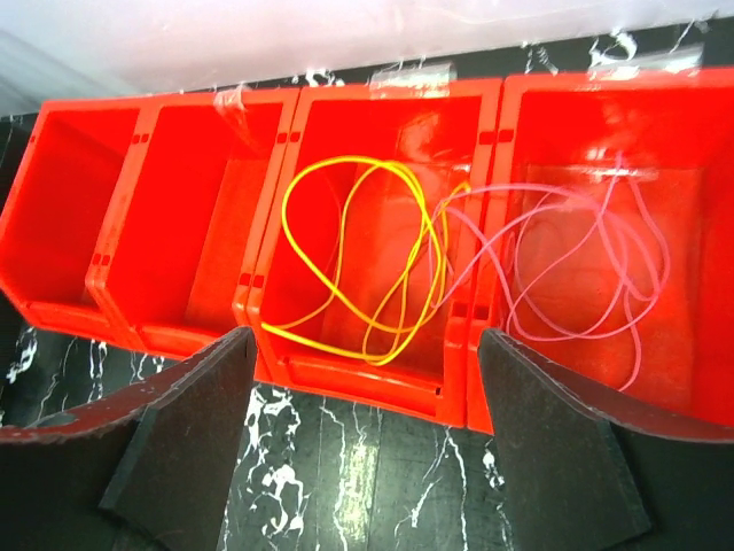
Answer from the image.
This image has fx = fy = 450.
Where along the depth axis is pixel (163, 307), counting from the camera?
around 33.4 centimeters
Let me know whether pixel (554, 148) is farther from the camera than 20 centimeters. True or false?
true
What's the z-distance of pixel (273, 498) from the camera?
around 29.8 centimeters
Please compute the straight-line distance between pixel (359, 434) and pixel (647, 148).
around 23.9 centimeters
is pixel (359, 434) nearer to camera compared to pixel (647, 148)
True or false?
false
